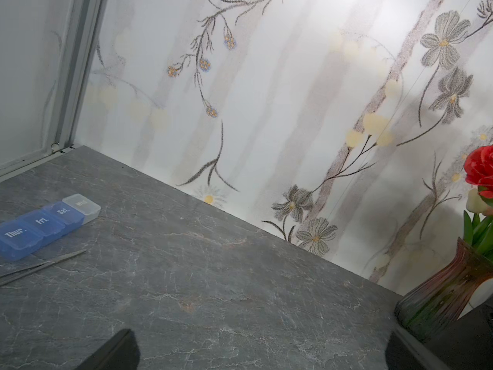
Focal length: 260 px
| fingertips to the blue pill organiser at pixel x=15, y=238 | 30 centimetres |
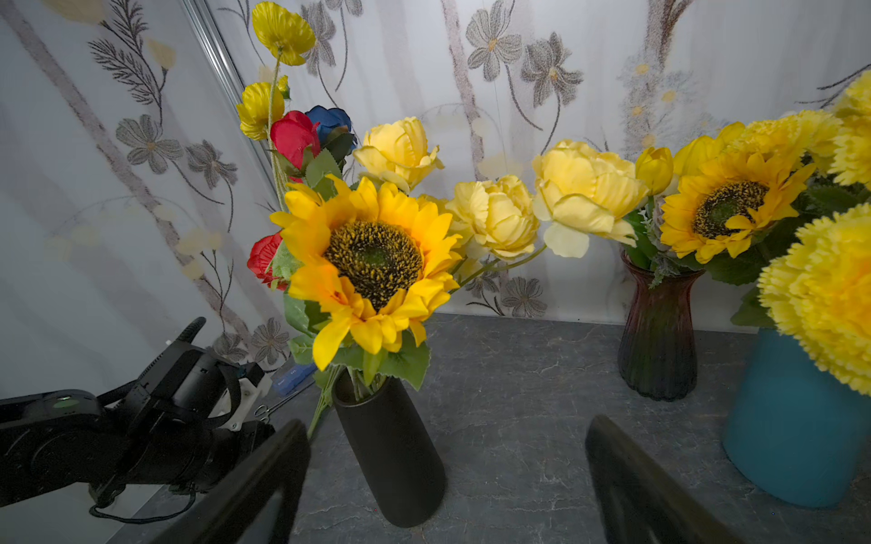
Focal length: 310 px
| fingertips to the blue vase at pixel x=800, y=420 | 40 centimetres |
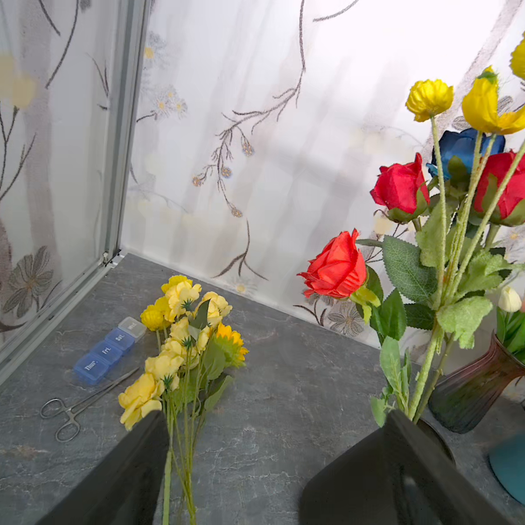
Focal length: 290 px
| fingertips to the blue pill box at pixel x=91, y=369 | 42 centimetres |
